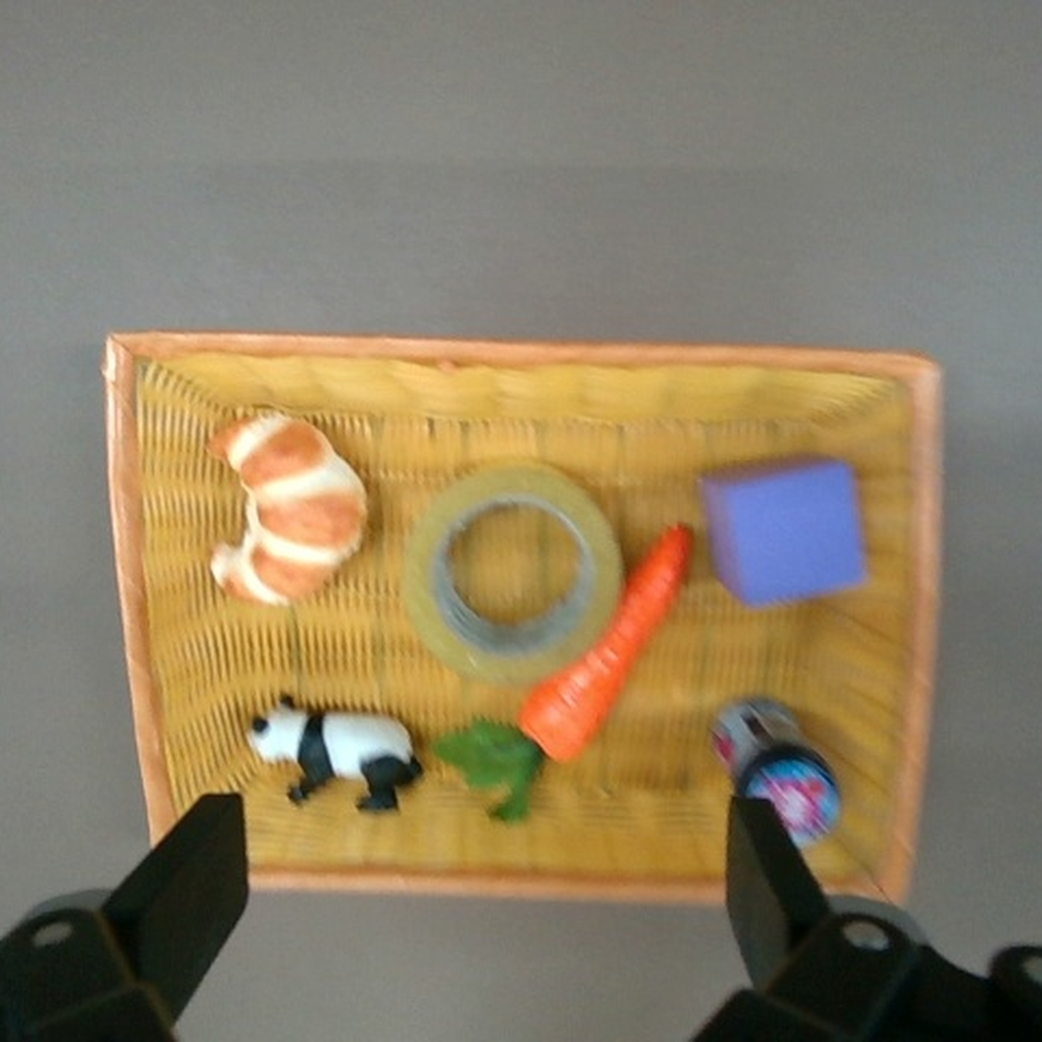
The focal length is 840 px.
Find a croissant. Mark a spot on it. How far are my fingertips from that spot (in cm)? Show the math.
Where the fingertips would meet: at (485, 848), depth ~ 16.4 cm
Croissant: at (307, 500), depth ~ 41.4 cm
Ahead = object depth - fingertip depth = 41.4 - 16.4 = 25.0 cm
Right of the fingertips ~ -10.4 cm
Down from the fingertips ~ -7.7 cm
Straight-line distance = sqrt(ahead**2 + right**2 + down**2) = sqrt(25.0**2 + (-10.4)**2 + (-7.7)**2) = 28.2 cm
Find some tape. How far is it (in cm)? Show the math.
Location: (500, 652)
Edges: (416, 625), (607, 521)
Span in pixels = sqrt((607 - 416)**2 + (625 - 521)**2) = 217 px
Physical span ~ 10.9 cm
Distance from the camera = focal length * physical span / span in pixels = 840 * 10.9 / 217 = 42.2 cm
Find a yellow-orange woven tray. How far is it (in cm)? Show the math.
Location: (630, 417)
Edges: (122, 608), (934, 629)
Span in pixels = sqrt((934 - 122)**2 + (629 - 608)**2) = 812 px
Physical span ~ 40.1 cm
Distance from the camera = focal length * physical span / span in pixels = 840 * 40.1 / 812 = 41.5 cm
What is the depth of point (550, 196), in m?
0.442
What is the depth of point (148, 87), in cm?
43.4
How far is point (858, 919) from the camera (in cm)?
10.9
